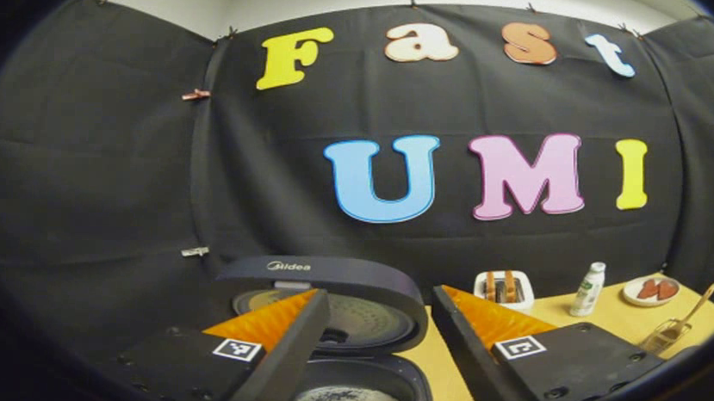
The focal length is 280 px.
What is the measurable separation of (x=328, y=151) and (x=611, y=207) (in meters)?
0.941

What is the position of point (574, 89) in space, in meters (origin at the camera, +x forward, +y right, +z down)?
(0.583, 0.667, -0.379)

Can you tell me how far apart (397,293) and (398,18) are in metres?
0.979

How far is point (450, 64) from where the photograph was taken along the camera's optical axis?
718mm

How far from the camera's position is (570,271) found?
0.659m

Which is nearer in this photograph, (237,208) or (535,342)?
(535,342)

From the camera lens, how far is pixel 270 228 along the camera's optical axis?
0.882m

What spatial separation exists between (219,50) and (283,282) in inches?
47.24

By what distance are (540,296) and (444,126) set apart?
701 mm

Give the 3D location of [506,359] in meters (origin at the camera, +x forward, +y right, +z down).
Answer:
(0.061, 0.044, 0.057)

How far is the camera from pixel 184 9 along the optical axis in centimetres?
76.2

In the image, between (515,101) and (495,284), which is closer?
(495,284)

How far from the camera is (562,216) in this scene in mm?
658

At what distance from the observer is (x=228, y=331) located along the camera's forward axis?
91 millimetres

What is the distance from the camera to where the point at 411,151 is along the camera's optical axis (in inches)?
30.59

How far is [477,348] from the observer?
3.05 inches

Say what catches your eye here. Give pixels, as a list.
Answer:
- holder [663, 337]
- rice cooker [344, 367]

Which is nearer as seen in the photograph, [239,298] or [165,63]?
[239,298]
